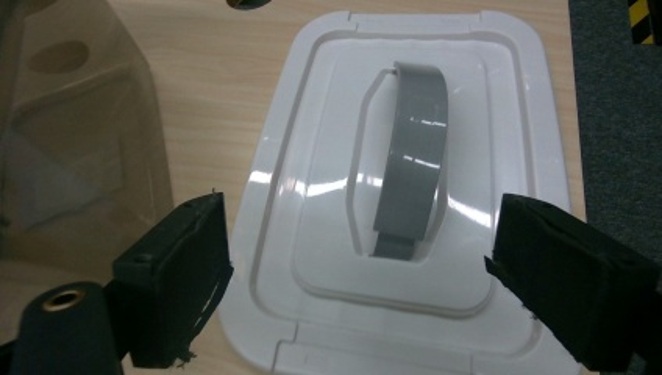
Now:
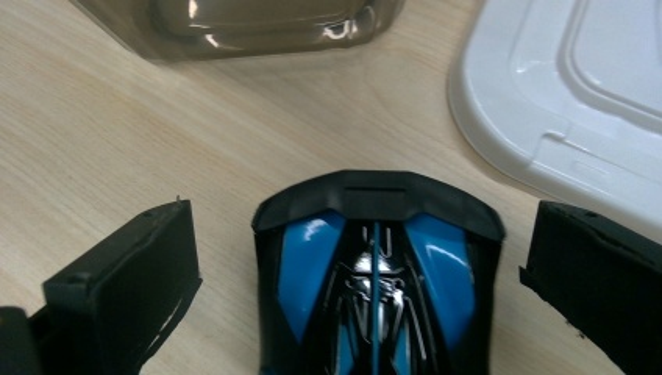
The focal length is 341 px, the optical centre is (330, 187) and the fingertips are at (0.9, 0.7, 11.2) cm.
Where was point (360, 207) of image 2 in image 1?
out of view
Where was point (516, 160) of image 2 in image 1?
[261, 370]
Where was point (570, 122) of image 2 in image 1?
[298, 323]
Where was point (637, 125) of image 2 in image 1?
[354, 303]
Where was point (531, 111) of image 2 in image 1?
[269, 323]
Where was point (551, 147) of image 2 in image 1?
[288, 349]
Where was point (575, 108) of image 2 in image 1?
[308, 303]
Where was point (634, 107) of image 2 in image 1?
[345, 292]
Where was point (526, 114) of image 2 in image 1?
[265, 327]
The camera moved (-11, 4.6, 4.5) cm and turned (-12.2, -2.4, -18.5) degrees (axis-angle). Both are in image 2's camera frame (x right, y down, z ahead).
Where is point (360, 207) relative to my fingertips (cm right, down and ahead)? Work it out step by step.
Match in image 1: out of view, so can't triangulate
Depth by eye ≈ 9.2 cm
Right of the camera = (x - centre x) × depth / focal length = (360 - 330) × 9.2 / 341 = 0.8 cm
Down from the camera = (y - centre y) × depth / focal length = (207 - 187) × 9.2 / 341 = 0.5 cm
From the fingertips = (right, down, depth) - fingertips = (0.8, 0.5, 9.2) - (0.9, 0.7, 11.2) = (-0.1, -0.2, -2.0) cm
Between the fingers? yes
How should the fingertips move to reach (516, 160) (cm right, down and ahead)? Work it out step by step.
Match in image 1: (261, 370)
Lens distortion: small
Corrected for the turn = (261, 370) rotated by (12.2, 2.4, 18.5) degrees = (242, 259)
Shift in x = 242 - 516 = -274 px
Pixels from centre = 242 - 330 = -88 px
Depth = (focal length × move right - pixels from centre × move ahead) / shift = (341 × (-11) - (-88) × 4.5) / (-274) = (-3751 - (-396)) / (-274) = -3355 / (-274) = 12.2 cm
Right of the camera = (x - centre x) × depth / focal length = (516 - 330) × 12.2 / 341 = 6.7 cm
Down from the camera = (y - centre y) × depth / focal length = (160 - 187) × 12.2 / 341 = -1.0 cm
From the fingertips = (right, down, depth) - fingertips = (6.7, -1.0, 12.2) - (0.9, 0.7, 11.2) = (5.8, -1.7, 1.0) cm
Between the fingers? no
